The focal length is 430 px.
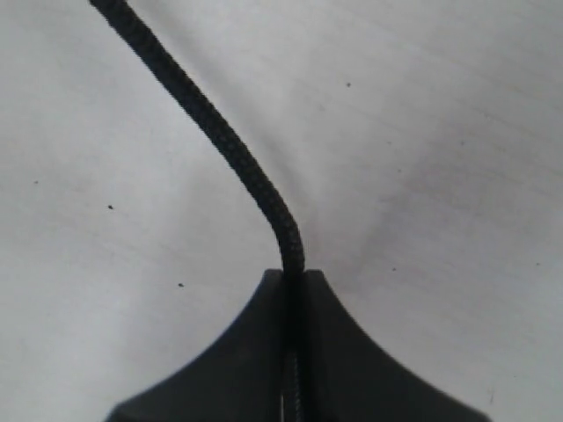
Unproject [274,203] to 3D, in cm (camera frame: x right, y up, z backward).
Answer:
(-0.2, -0.3, -11.4)

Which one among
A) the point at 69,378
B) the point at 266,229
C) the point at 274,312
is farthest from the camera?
the point at 69,378

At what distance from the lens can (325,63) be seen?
11.8cm

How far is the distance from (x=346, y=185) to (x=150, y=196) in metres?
0.060

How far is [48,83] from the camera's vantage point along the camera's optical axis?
126mm

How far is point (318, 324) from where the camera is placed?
0.087 meters

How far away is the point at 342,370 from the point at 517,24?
96mm

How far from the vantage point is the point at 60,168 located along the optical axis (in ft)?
0.439

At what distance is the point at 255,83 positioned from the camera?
0.397 feet

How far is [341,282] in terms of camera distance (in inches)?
5.38

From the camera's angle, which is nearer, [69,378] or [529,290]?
[529,290]

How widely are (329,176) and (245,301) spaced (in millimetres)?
50

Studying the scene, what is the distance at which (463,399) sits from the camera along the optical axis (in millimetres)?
146

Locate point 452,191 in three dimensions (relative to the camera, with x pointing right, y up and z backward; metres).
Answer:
(0.049, 0.000, -0.125)

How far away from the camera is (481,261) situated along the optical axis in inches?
5.15

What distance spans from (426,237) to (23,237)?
0.128 metres

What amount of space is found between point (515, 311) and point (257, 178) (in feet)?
0.299

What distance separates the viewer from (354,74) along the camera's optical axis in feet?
0.387

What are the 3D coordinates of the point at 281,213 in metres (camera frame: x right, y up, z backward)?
(0.000, -0.006, -0.115)

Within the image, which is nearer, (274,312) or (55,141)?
(274,312)

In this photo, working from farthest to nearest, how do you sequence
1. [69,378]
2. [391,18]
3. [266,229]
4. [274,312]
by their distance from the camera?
1. [69,378]
2. [266,229]
3. [391,18]
4. [274,312]

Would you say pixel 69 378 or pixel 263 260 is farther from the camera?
pixel 69 378

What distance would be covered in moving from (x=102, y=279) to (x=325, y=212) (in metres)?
0.077
